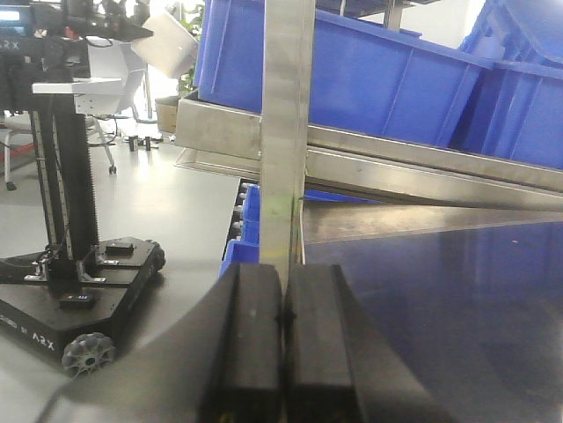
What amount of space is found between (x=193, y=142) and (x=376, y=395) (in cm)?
58.8

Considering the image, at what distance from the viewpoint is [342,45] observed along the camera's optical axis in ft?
2.173

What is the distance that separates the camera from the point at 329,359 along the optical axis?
0.076 metres

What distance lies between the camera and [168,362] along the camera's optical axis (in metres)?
0.070

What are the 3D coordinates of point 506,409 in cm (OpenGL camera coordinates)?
(14.6, -13.5, -27.3)

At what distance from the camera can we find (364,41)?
0.663m

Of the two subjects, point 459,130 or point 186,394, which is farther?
point 459,130

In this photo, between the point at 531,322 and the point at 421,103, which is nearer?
the point at 531,322

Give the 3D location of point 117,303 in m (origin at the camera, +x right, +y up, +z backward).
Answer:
(-0.523, -0.380, -1.498)

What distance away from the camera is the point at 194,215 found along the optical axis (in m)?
2.478

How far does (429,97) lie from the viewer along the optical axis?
703 mm

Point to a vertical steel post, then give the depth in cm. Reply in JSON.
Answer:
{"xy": [286, 132], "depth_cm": 57.9}

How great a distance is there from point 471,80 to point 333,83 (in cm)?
22.0

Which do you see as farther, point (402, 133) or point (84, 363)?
point (84, 363)

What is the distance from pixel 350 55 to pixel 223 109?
214 mm

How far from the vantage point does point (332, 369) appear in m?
0.074

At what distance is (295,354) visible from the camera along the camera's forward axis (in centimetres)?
7.9

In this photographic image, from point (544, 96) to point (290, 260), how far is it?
17.69 inches
